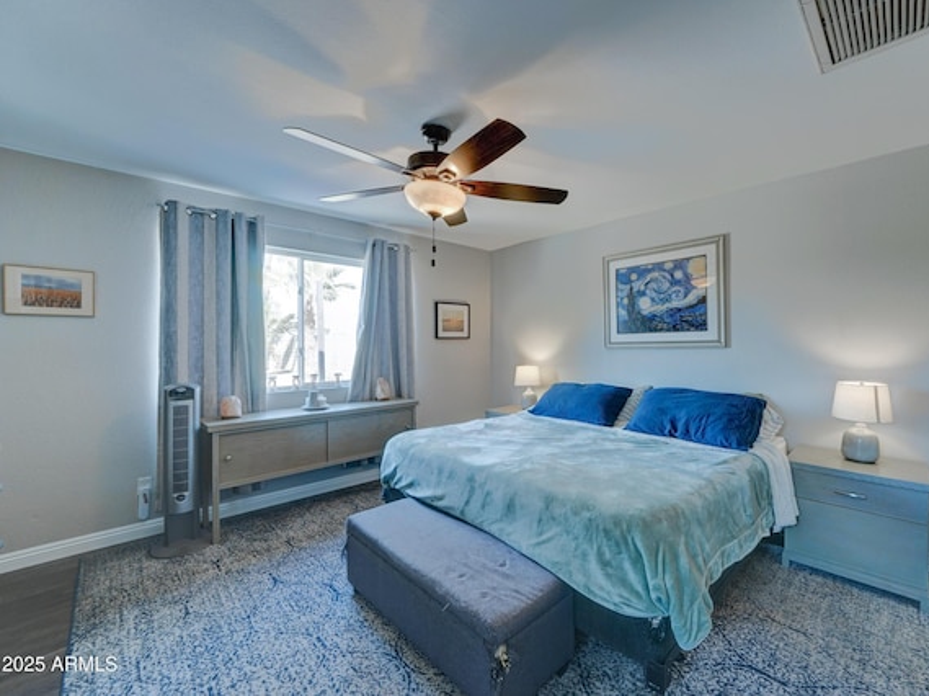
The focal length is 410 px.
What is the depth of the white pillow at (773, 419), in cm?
287.7
